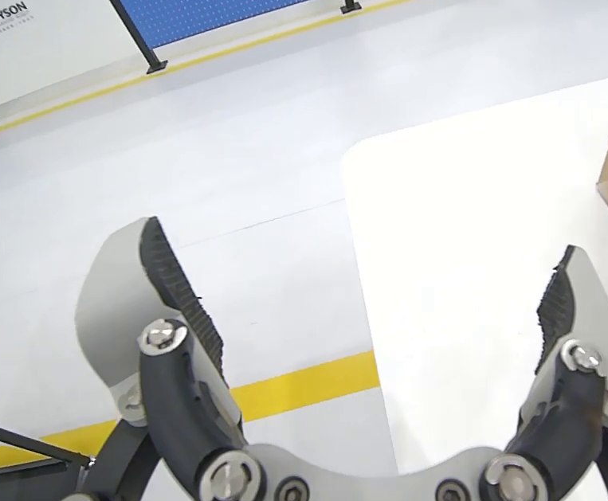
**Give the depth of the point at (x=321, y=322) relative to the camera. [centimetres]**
Roughly 113.1 cm.

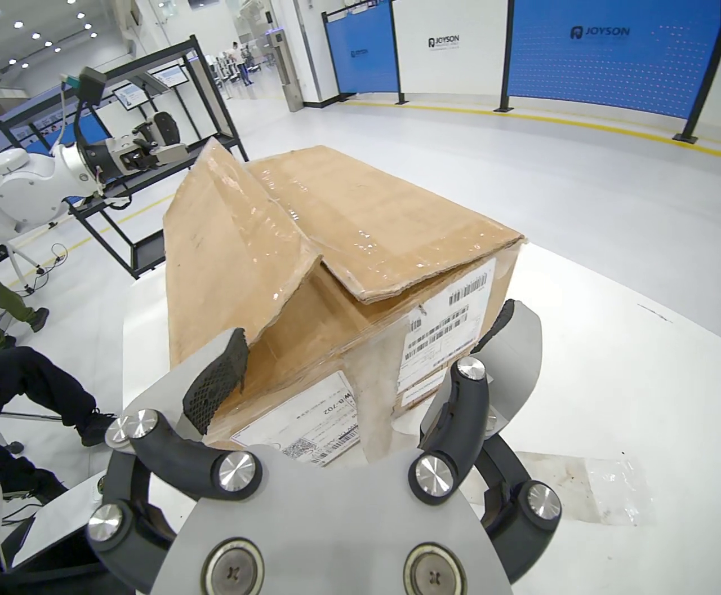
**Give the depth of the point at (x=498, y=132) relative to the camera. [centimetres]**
Roughly 213.9 cm.

